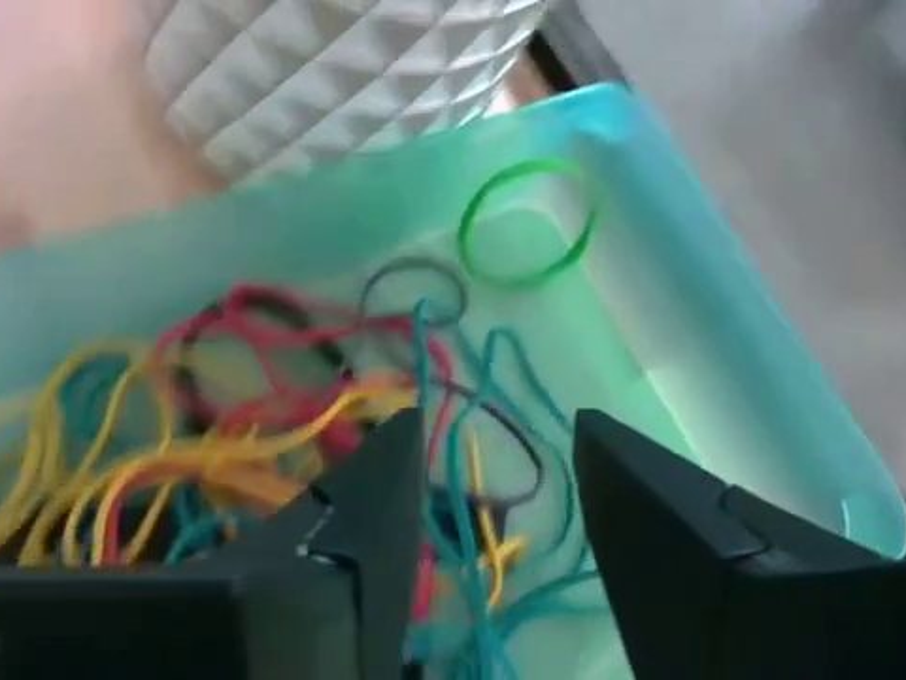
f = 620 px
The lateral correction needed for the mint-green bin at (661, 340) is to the right.
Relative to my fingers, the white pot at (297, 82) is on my left.
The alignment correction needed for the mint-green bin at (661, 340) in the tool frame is 7.9 centimeters right and 4.1 centimeters down.
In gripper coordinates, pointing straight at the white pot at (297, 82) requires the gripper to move up.
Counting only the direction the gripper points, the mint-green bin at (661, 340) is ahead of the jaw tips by 15.8 centimeters.
